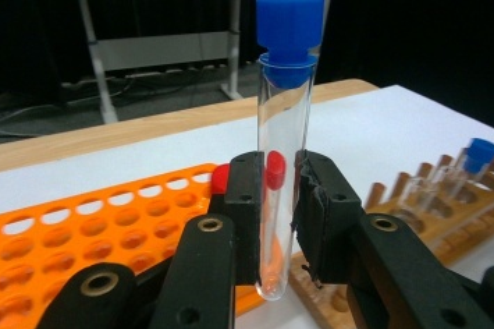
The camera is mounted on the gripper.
The longest measurement of the blue cap located at (483,149) is around 2.1 centimetres.
By my estimate, the blue cap located at (483,149) is 19.0 centimetres from the camera.
